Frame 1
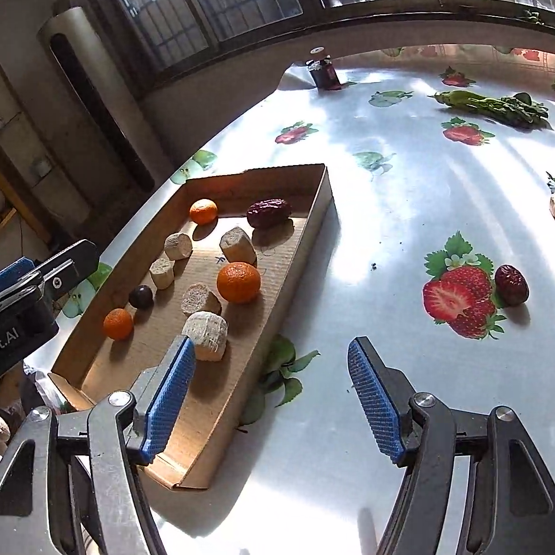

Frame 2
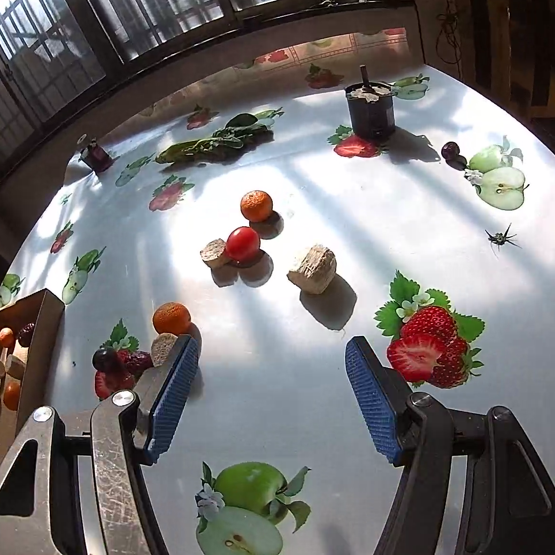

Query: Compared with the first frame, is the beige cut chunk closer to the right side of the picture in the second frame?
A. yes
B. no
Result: A. yes
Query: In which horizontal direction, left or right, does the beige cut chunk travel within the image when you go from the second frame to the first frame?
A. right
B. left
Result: B. left
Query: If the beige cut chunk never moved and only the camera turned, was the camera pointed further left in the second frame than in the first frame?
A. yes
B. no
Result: A. yes
